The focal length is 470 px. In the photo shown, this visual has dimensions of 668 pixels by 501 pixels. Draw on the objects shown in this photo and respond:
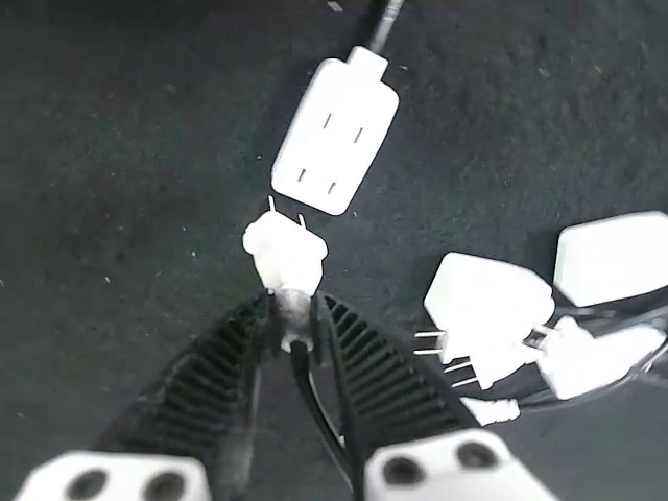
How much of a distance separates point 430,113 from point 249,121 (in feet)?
0.228

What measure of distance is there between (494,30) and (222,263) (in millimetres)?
141

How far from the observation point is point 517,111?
188 mm

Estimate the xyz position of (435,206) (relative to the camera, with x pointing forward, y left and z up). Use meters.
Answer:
(0.204, -0.046, 0.017)

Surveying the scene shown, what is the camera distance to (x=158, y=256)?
202mm

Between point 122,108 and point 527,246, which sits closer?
point 122,108

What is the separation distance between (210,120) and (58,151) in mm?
57

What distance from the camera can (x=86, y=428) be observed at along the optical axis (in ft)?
0.803

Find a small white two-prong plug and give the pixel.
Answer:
[284,252]

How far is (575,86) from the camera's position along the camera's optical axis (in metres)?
0.185

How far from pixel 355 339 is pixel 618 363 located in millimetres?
180

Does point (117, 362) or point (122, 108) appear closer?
point (122, 108)

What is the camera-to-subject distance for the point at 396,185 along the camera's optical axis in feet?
0.647

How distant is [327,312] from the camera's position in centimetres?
12.3

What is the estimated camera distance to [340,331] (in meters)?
0.116

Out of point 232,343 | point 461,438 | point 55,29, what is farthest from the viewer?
point 55,29

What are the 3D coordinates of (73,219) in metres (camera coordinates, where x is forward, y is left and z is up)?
(0.190, 0.102, 0.010)

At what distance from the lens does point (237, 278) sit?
0.212 meters

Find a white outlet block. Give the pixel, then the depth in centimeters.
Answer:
(334,137), 16.8 centimeters
